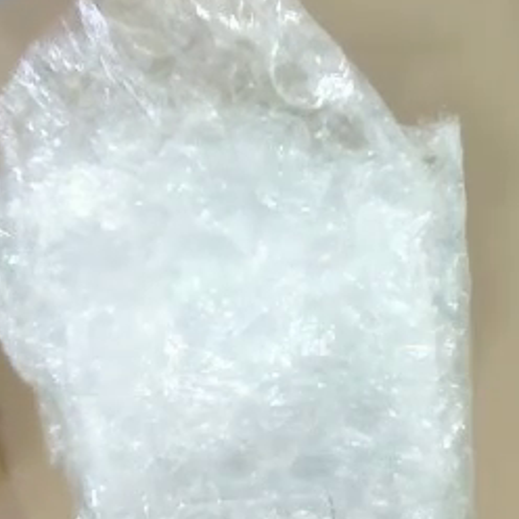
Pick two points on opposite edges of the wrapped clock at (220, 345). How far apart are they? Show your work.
True size: about 5.8 cm
Edge pixels: (7, 351), (467, 340)
Size in pixels = sqrt((467 - 7)^2 + (351 - 340)^2) = 460 px
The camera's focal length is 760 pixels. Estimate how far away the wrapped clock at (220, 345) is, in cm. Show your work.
Depth = focal length * true size / size in pixels = 760 * 5.8 / 460 = 9.6 cm
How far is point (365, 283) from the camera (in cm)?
8.9
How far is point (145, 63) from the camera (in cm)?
8.9
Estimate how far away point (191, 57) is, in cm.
8.9
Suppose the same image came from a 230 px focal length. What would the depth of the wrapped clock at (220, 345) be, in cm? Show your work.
Depth = focal length * true size / size in pixels = 230 * 5.8 / 460 = 2.9 cm
